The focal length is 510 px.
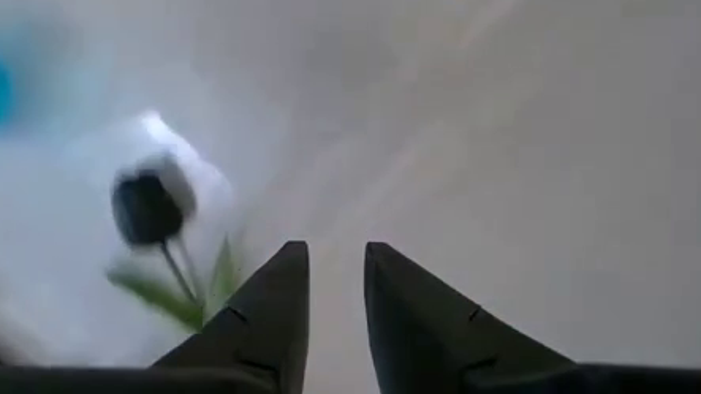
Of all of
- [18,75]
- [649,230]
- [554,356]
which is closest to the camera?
[554,356]

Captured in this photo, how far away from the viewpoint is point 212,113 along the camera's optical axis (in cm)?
28.4

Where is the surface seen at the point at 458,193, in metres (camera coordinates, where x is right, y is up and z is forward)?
(0.060, 0.002, 0.302)

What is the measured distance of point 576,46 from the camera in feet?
0.936

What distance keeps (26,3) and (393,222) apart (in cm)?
24.2

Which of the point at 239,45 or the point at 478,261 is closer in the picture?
the point at 239,45

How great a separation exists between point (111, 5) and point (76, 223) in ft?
0.427

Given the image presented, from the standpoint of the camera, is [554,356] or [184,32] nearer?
[554,356]

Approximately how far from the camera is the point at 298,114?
0.286 meters

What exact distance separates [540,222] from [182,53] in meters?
0.225

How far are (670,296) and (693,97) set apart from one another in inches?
4.60

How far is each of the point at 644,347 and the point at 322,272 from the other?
0.201 meters

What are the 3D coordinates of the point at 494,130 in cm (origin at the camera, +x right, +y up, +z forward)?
(7.9, 3.7, 29.4)

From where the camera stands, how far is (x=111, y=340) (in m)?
0.315

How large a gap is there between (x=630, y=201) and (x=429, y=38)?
0.148 meters

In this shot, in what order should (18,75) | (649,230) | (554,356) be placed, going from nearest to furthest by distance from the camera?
(554,356), (18,75), (649,230)

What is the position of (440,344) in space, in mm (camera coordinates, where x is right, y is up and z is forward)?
(11, -18, 66)

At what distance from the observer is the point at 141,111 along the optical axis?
0.922ft

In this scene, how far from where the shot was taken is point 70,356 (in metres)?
0.317

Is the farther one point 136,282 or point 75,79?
point 136,282

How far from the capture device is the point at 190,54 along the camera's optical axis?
0.275m

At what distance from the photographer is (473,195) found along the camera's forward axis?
303mm

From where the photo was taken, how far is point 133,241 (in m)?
0.274
